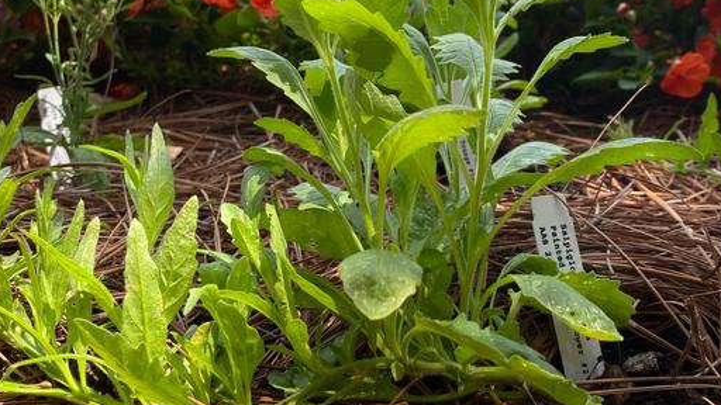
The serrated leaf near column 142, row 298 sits 0.657 m from the camera.
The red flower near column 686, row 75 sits 1.176 m from the camera.
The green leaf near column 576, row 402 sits 0.629 m from the camera.
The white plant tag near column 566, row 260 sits 0.754 m from the camera.
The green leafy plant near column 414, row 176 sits 0.689 m from the camera.
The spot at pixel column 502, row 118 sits 0.731 m from the camera.
